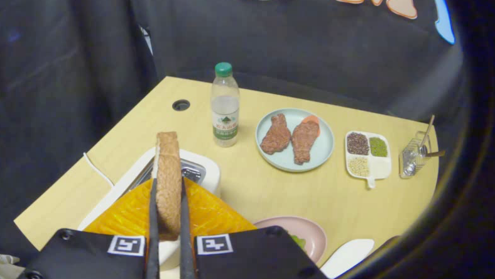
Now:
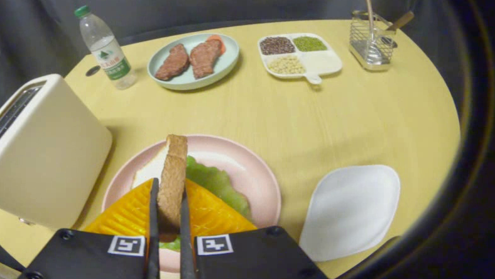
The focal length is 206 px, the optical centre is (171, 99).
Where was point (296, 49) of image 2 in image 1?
[369, 151]
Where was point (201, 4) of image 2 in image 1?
[302, 66]
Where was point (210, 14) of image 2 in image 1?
[305, 77]
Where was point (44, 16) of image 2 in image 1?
[130, 19]
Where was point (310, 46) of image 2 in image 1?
[378, 150]
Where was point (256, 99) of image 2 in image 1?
[332, 191]
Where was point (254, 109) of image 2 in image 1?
[328, 200]
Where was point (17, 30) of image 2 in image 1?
[98, 28]
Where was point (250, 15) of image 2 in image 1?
[338, 90]
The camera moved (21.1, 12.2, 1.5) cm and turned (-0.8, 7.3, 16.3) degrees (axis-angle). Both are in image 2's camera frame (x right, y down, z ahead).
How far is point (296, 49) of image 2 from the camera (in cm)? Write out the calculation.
Match in image 1: (369, 151)
Lens distortion: too large to triangulate
Depth ≈ 35.8 cm
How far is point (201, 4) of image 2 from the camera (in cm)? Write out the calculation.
Match in image 1: (302, 66)
Lens distortion: too large to triangulate
Depth ≈ 62.3 cm
